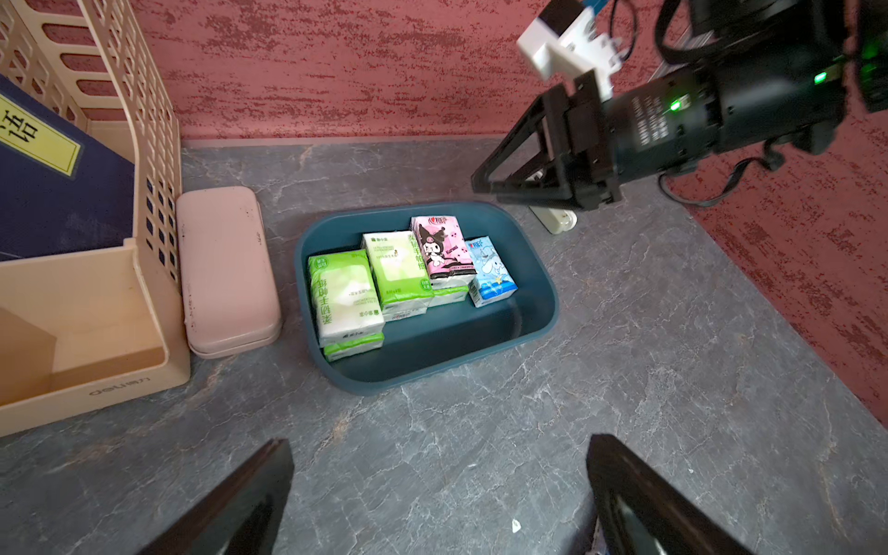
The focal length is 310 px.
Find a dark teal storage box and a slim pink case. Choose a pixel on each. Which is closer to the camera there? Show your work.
Dark teal storage box: pixel (433, 342), depth ~ 32.8 cm
Slim pink case: pixel (229, 292), depth ~ 27.1 cm
Compare the depths: 27.1 < 32.8
Closer to the camera: slim pink case
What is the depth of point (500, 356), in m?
0.346
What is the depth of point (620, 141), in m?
0.203
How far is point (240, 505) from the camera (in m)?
0.072
